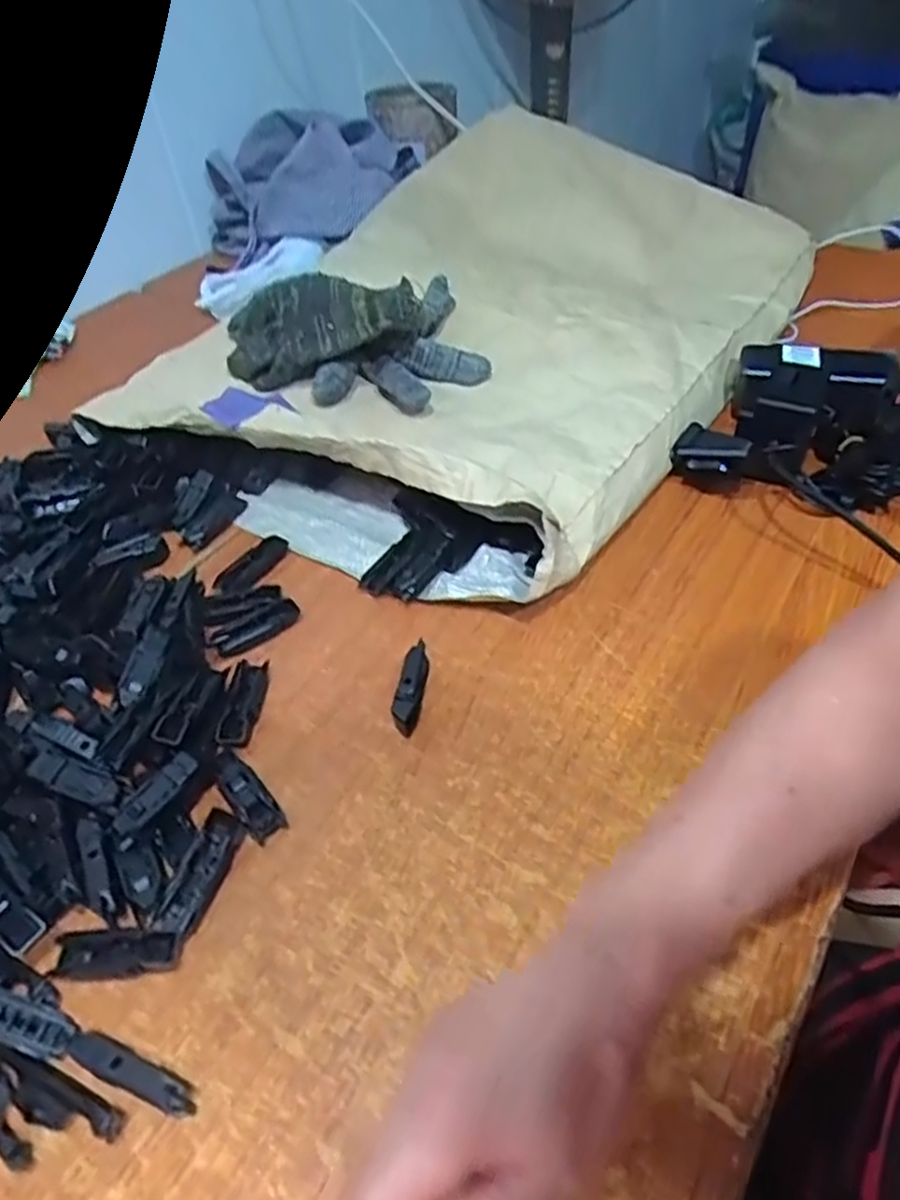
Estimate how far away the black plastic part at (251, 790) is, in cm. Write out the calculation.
Edges: (217, 754), (274, 834)
Actual size ≈ 6.0 cm
Size in pixels = √((274 - 217)² + (834 - 754)²) = 98 px
Focal length ≈ 740 px
Depth = focal length · actual size / size in pixels = 740 · 6.0 / 98 = 45.3 cm
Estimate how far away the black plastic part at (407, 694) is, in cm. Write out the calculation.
Edges: (422, 640), (400, 733)
Actual size ≈ 6.4 cm
Size in pixels = √((422 - 400)² + (733 - 640)²) = 96 px
Depth = focal length · actual size / size in pixels = 740 · 6.4 / 96 = 49.3 cm
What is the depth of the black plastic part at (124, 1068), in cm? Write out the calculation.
Edges: (69, 1041), (196, 1108)
Actual size ≈ 6.8 cm
Size in pixels = √((196 - 69)² + (1108 - 1041)²) = 144 px
Depth = focal length · actual size / size in pixels = 740 · 6.8 / 144 = 34.9 cm
